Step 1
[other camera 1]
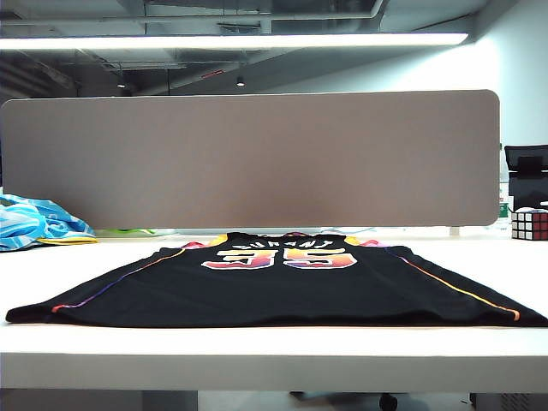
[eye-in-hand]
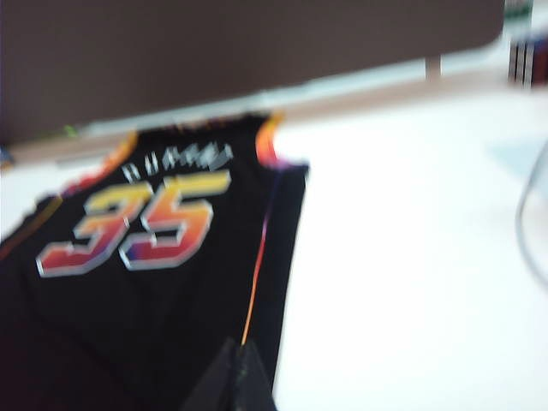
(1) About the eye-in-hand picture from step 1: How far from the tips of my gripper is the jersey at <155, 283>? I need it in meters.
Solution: 0.31 m.
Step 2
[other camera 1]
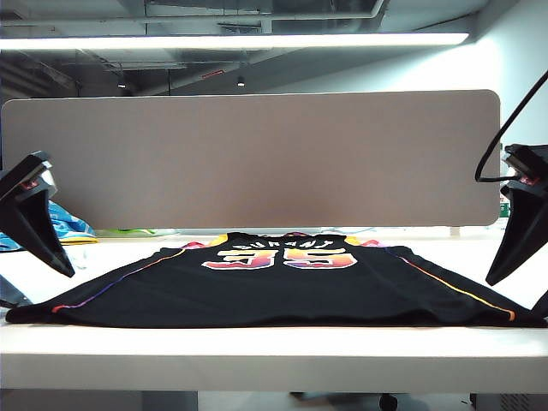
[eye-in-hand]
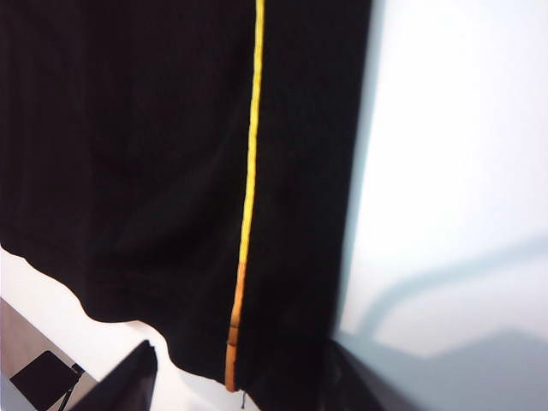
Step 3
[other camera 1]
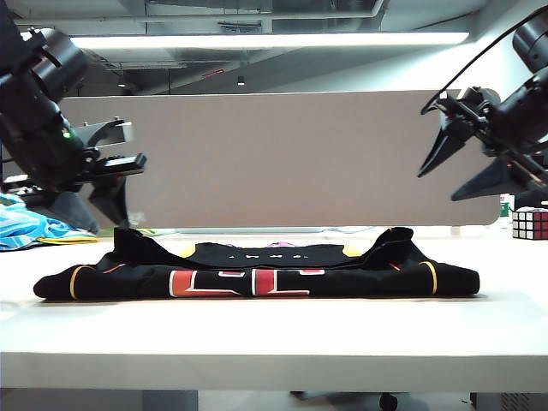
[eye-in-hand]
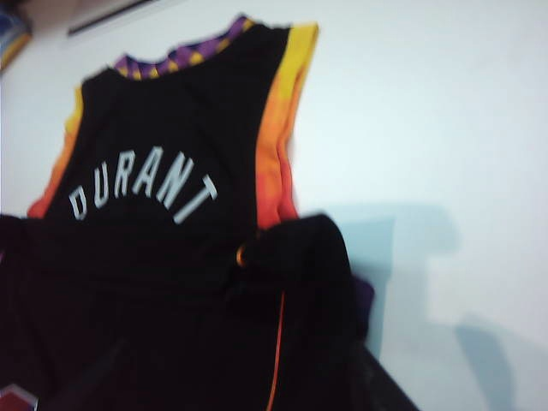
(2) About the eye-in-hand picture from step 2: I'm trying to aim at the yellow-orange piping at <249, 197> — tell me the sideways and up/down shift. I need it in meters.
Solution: Right: 0.00 m, up: 0.03 m.
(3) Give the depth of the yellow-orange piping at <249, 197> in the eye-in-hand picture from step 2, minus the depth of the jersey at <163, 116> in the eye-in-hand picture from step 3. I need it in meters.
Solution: -0.24 m.
